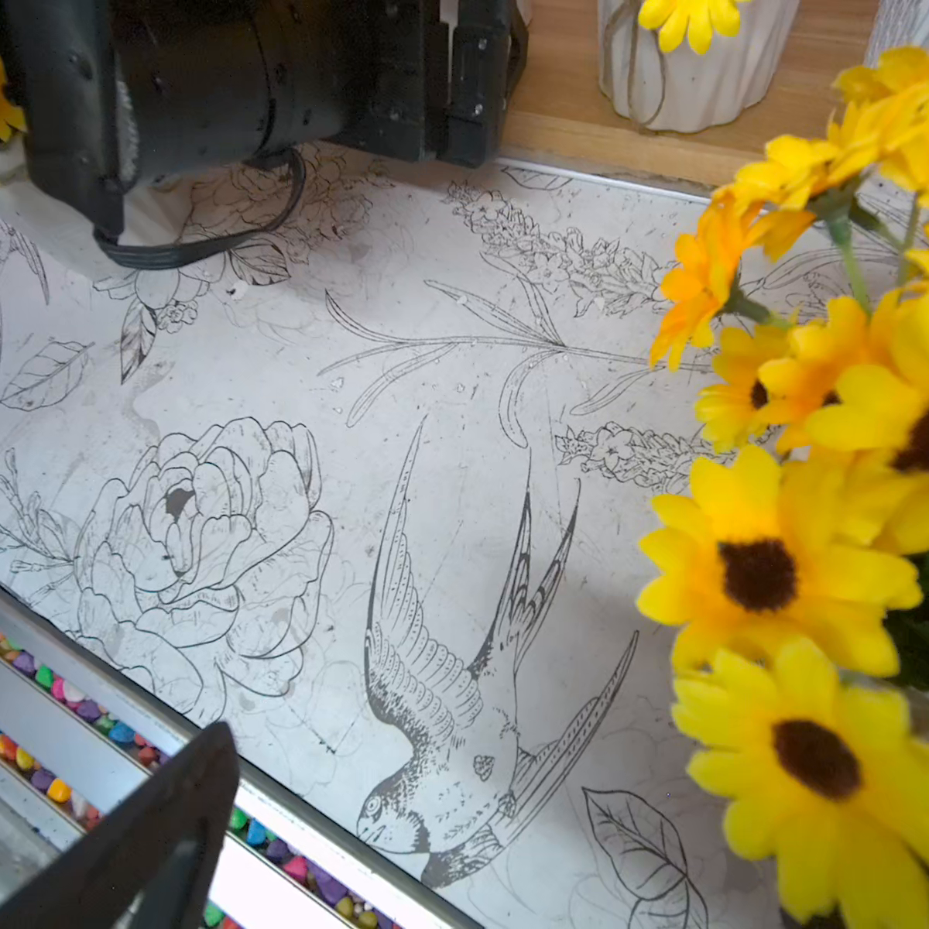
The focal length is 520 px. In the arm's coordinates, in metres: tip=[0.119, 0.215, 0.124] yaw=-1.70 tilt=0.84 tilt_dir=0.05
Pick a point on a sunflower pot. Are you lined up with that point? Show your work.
Sunflower pot: pixel (683, 91)
Going straight down, the gripper lands at: (551, 707)
Offset right in the picture ≈ 0.072 m
Offset up in the picture ≈ 0.249 m
Picture right, in the arm's axes = (cos(yaw), sin(yaw)) = (cos(-1.70), sin(-1.70)) = (-0.129, -0.992)
Picture up, in the arm's axes = (-sin(yaw), cos(yaw)) = (0.992, -0.129)
Move = offset right × picture right + offset up × picture up = 0.072 × (-0.129, -0.992) + 0.249 × (0.992, -0.129) = (0.238, -0.104) m
Goal = tip + move = (0.119, 0.215) + (0.238, -0.104) = (0.357, 0.111) m
Length of the move = √(0.238² + (-0.104)²) = 0.260 m
Lined up (within 0.02 m)? 0.260 ≥ 0.02, so no
